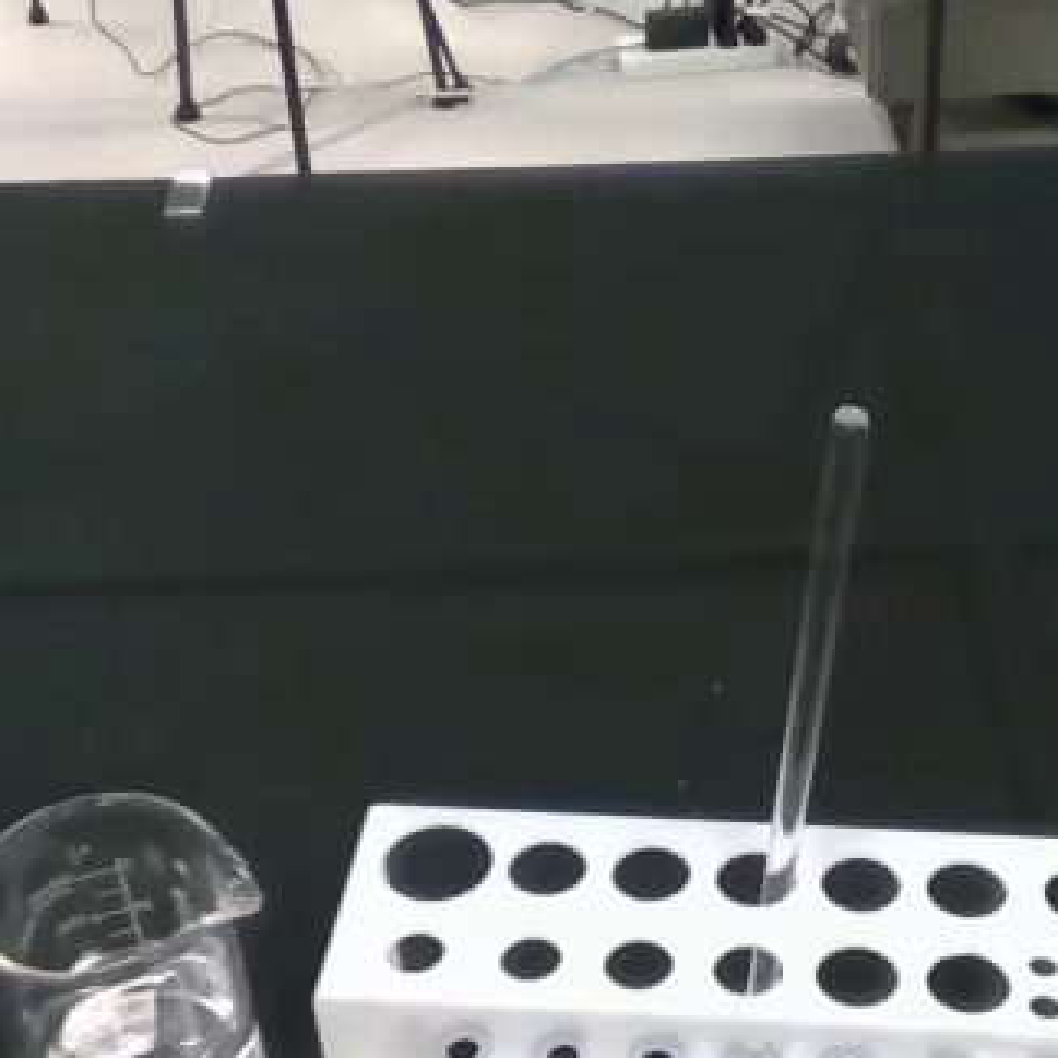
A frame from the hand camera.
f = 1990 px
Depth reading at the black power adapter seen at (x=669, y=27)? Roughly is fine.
294 cm.

